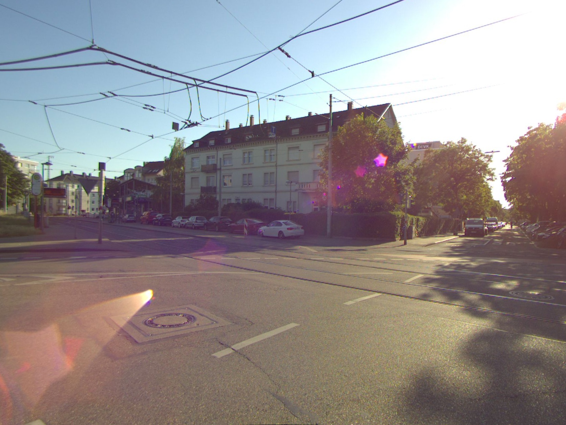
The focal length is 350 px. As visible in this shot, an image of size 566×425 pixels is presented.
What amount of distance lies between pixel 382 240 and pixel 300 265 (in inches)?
564

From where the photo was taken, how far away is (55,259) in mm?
10937

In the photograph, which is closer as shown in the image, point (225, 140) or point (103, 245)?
point (103, 245)

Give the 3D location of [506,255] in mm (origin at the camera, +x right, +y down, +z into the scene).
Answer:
(9940, 1856, 15444)

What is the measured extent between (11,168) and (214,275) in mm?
86480

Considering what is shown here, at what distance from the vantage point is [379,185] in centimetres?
3019

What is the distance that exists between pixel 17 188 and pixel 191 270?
86331 millimetres

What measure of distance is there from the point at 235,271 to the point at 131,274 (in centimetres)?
258

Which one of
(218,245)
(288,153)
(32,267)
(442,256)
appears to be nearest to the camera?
(32,267)

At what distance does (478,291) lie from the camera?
294 inches

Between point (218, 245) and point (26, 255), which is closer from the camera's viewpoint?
point (26, 255)

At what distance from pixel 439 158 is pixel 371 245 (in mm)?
44923

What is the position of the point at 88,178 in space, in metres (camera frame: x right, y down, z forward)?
(-9.32, -1.57, 16.72)

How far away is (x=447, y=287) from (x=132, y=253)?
10.8m

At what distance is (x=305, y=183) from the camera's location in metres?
49.3

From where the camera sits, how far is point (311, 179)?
5064 cm

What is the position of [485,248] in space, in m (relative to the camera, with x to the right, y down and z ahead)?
(11.20, 1.93, 19.18)

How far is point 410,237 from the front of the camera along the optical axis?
2683 cm

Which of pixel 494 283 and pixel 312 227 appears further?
pixel 312 227

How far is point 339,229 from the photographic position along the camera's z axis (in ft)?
86.3

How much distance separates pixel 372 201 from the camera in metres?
29.3

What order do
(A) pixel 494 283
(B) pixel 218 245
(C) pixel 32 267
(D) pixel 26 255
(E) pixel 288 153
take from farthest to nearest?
(E) pixel 288 153
(B) pixel 218 245
(D) pixel 26 255
(C) pixel 32 267
(A) pixel 494 283

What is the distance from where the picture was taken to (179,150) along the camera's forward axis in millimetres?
68899
